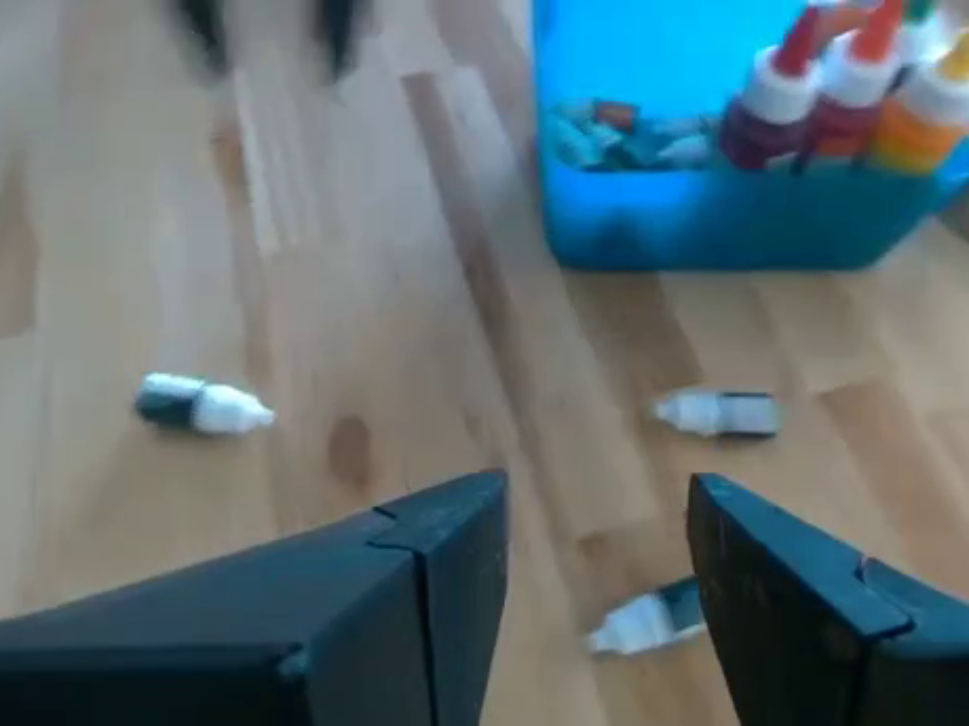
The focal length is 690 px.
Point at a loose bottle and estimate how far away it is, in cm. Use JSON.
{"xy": [647, 619], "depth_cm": 23.5}
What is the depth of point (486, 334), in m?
0.305
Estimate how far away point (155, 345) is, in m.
0.288
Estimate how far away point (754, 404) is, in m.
0.276
